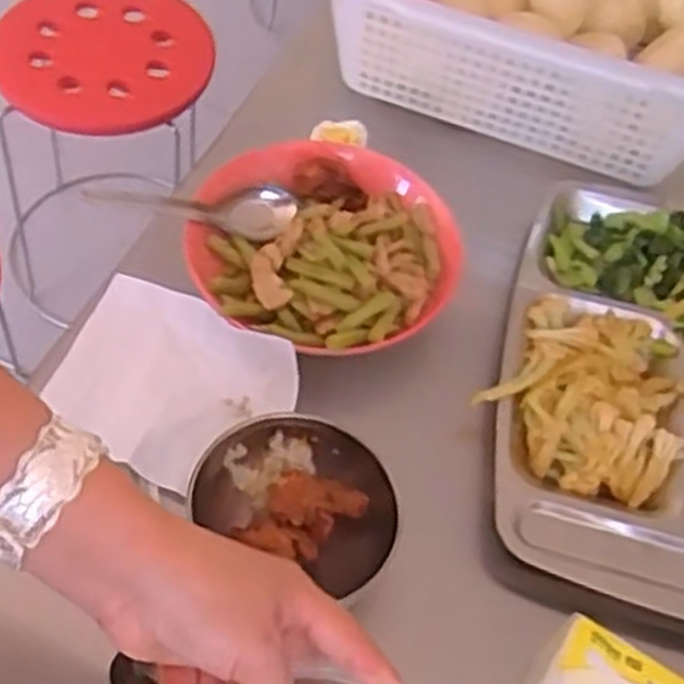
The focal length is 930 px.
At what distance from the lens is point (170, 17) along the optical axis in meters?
1.28

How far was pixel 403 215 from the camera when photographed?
0.71m

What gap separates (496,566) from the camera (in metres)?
0.63

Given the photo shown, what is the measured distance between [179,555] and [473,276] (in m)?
0.55

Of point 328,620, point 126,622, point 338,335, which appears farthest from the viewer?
point 338,335

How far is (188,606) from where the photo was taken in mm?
357

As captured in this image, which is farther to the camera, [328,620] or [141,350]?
[141,350]

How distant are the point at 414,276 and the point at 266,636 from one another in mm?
353

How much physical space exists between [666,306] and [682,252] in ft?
0.19

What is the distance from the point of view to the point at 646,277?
2.408ft

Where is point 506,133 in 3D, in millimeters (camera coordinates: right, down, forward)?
(134, -174, 800)

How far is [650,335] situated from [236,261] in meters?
0.30

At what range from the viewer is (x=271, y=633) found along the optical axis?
1.208 ft

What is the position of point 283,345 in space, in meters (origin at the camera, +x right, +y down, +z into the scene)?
(-0.040, 0.003, 0.616)

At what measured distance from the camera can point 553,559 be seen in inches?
22.98

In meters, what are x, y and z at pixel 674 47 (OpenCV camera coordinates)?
(0.286, -0.256, 0.855)

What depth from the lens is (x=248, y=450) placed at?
586 millimetres

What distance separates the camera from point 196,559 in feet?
1.21

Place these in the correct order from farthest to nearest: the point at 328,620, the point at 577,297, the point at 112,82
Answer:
1. the point at 112,82
2. the point at 577,297
3. the point at 328,620

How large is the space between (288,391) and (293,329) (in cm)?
4.5

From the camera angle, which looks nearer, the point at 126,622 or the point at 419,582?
the point at 126,622

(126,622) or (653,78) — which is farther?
(653,78)

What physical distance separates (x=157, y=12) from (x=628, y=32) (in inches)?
26.38
